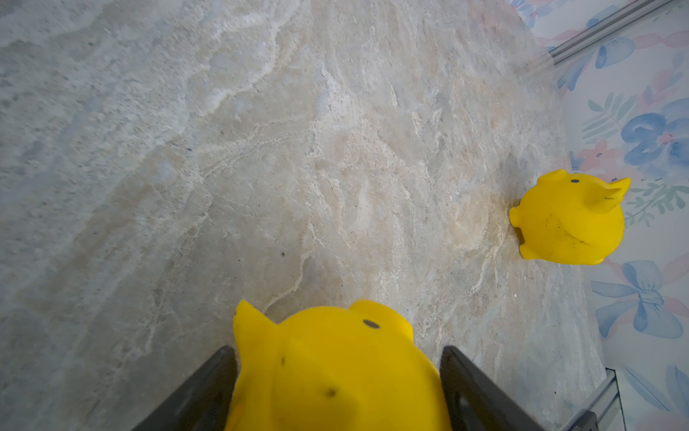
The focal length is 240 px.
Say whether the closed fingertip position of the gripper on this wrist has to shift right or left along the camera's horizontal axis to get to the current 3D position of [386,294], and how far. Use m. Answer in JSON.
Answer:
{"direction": "right", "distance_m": 0.039}

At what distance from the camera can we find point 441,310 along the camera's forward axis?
236 mm

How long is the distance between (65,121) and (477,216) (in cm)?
35.3

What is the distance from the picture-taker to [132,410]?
0.357 feet

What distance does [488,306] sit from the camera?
0.934 ft

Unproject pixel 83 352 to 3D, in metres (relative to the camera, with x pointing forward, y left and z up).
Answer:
(0.103, 0.110, -0.053)

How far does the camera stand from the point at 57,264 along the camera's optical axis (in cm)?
10.3

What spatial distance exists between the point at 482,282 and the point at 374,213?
0.176 m

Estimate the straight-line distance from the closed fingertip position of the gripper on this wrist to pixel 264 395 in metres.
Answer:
0.030

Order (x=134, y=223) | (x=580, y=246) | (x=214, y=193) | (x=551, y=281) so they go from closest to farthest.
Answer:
(x=134, y=223) → (x=214, y=193) → (x=580, y=246) → (x=551, y=281)

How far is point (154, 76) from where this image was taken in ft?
0.432

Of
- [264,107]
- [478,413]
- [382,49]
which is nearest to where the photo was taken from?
[478,413]

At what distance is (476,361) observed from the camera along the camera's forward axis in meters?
0.256

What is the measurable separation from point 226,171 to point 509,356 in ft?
1.197

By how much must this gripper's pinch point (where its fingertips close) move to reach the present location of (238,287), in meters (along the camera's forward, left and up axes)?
(0.045, 0.059, 0.014)

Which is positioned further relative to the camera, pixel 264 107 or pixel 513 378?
pixel 513 378

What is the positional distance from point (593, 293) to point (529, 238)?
40.4cm

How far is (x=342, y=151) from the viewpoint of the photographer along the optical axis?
19.6 cm

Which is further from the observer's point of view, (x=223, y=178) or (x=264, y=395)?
(x=223, y=178)

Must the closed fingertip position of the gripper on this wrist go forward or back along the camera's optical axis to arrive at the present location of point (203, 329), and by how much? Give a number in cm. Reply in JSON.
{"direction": "forward", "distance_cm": 3.3}

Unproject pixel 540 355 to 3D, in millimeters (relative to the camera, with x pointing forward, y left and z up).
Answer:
(344, -289, -181)

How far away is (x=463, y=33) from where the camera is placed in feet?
1.139

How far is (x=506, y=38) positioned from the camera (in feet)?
1.449

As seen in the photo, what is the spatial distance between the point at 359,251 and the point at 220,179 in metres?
0.109

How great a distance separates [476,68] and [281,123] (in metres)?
0.341

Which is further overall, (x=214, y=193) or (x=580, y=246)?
(x=580, y=246)

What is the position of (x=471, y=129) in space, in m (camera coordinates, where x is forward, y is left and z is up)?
(0.320, -0.176, 0.112)
